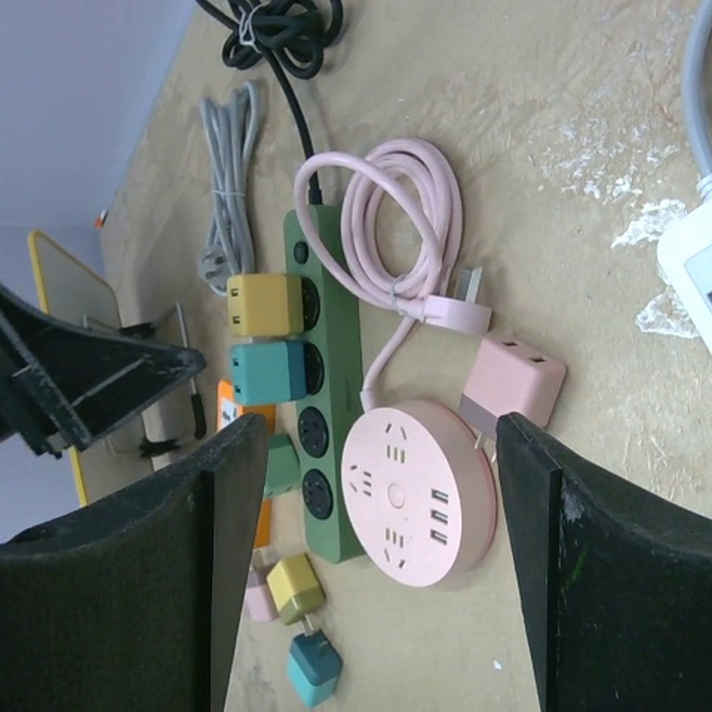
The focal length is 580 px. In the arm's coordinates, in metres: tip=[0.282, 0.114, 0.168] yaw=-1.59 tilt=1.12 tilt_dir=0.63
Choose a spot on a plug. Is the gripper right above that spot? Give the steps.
Plug: at (513, 378)
Where the gripper would land: (671, 379)
Offset right in the image ≈ -0.062 m
Offset up in the image ≈ -0.003 m
Image right, in the arm's axes = (cos(yaw), sin(yaw)) = (cos(-1.59), sin(-1.59)) = (-0.019, -1.000)
Image up, in the arm's axes = (-sin(yaw), cos(yaw)) = (1.000, -0.019)
Move = offset right × image right + offset up × image up = -0.062 × (-0.019, -1.000) + (-0.003) × (1.000, -0.019) = (-0.002, 0.062) m
Target = tip + move = (0.282, 0.114) + (-0.002, 0.062) = (0.280, 0.176) m
Distance to move = √((-0.002)² + 0.062²) = 0.062 m
Lined up (within 0.02 m)? 0.062 ≥ 0.02, so no
